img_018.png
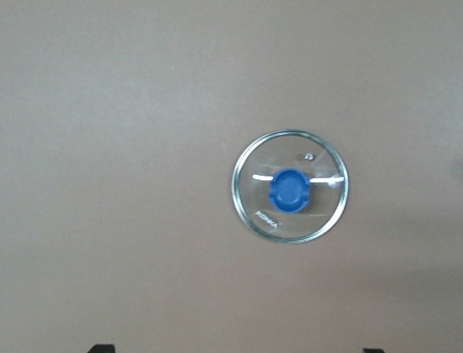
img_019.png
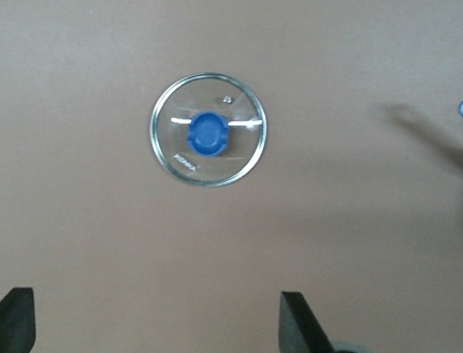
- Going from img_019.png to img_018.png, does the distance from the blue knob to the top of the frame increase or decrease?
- Increase
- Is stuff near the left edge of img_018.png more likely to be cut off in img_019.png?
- Yes
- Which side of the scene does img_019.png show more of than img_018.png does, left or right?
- Right
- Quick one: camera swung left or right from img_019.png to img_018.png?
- Left
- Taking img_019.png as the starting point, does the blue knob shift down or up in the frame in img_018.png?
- Down
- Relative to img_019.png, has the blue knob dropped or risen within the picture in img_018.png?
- Dropped
